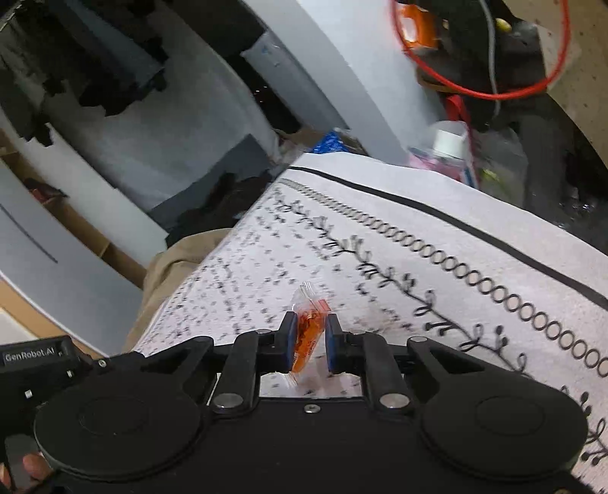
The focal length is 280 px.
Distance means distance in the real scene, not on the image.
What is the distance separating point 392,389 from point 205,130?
1901 millimetres

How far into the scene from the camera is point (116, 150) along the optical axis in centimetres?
140.0

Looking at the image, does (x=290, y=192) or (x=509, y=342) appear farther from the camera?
(x=290, y=192)

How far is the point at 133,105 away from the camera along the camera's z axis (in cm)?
132.5

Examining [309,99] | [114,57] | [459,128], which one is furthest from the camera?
[309,99]

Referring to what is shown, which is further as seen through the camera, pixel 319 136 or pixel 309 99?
pixel 319 136

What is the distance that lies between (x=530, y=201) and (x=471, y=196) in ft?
1.69

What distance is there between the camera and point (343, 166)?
1.142 feet

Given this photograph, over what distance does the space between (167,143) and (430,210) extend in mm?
1811

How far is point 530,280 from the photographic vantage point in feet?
0.43

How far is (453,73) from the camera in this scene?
46.3cm

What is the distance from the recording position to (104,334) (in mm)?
930

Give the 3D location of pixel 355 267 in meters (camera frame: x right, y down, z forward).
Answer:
(0.037, 0.014, 0.239)

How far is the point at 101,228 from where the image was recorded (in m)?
1.47

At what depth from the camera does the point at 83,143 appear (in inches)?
49.78

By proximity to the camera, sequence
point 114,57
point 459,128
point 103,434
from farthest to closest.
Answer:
point 114,57, point 459,128, point 103,434

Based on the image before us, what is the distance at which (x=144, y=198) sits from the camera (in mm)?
1624

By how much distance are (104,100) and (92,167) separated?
547mm

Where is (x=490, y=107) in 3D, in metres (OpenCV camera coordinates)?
(0.347, -0.279, 0.418)

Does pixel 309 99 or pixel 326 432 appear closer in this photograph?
pixel 326 432

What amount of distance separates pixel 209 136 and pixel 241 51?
63.7 centimetres

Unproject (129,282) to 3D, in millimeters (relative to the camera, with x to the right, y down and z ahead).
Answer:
(-1066, 185, 1398)

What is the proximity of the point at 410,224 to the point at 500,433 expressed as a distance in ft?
0.63
